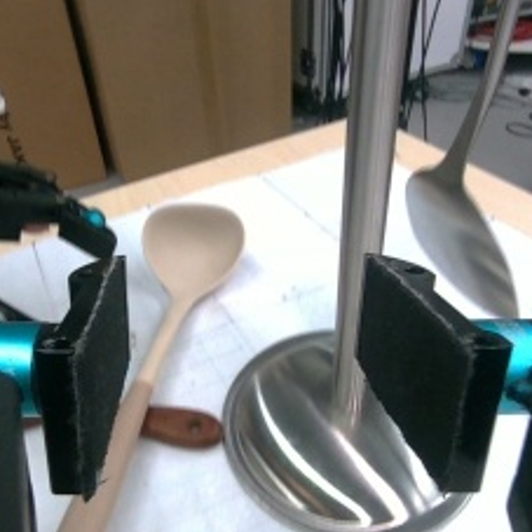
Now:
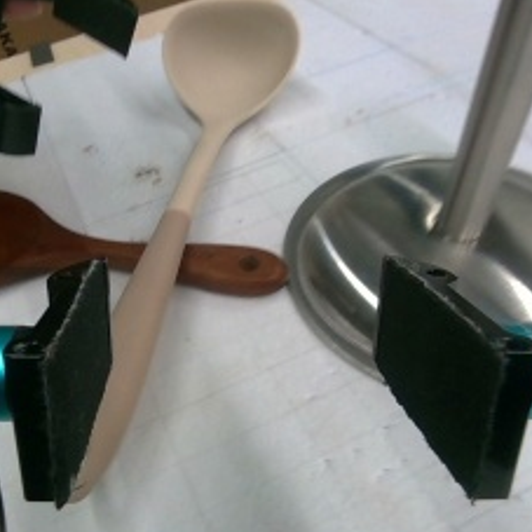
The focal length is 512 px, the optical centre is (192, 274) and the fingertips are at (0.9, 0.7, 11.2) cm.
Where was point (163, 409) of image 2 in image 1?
out of view
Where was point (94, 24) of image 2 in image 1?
[86, 244]
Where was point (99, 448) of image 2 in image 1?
out of view
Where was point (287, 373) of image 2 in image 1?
[216, 515]
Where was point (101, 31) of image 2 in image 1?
[90, 247]
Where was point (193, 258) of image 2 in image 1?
[153, 419]
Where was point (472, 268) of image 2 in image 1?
[359, 431]
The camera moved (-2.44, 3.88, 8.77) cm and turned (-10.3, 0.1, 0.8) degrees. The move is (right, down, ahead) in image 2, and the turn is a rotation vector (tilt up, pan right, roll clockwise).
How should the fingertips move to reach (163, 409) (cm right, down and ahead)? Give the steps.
In image 1: out of view, so can't triangulate
Depth ≈ 20.2 cm
Right of the camera = (x − centre x) × depth / focal length = (163 − 192) × 20.2 / 512 = -1.1 cm
Down from the camera = (y − centre y) × depth / focal length = (409 − 274) × 20.2 / 512 = 5.3 cm
From the fingertips = (right, down, depth) − fingertips = (-1.1, 5.3, 20.2) − (0.9, 0.7, 11.2) = (-2.0, 4.6, 9.0) cm
Would the fingertips close on that exact spot? no
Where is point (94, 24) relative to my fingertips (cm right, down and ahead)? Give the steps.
In image 1: (86, 244)
Lens distortion: small
Without the rotation = (86, 244) rotated by (10.3, -0.1, -0.8) degrees = (81, 151)
Disparity in y = 151 − 24 = 127 px
Pixels from centre = 151 − 274 = -123 px
Depth = (focal length × move down − pixels from centre × move ahead) / disparity = (512 × 3.88 − (-123) × 8.77) / 127 = (1986.56 − (-1078.71)) / 127 = 3065.27 / 127 = 24.1 cm
Right of the camera = (x − centre x) × depth / focal length = (94 − 192) × 24.1 / 512 = -4.6 cm
Down from the camera = (y − centre y) × depth / focal length = (24 − 274) × 24.1 / 512 = -11.8 cm
From the fingertips = (right, down, depth) − fingertips = (-4.6, -11.8, 24.1) − (0.9, 0.7, 11.2) = (-5.5, -12.5, 12.9) cm
Would the fingertips close on that exact spot? no
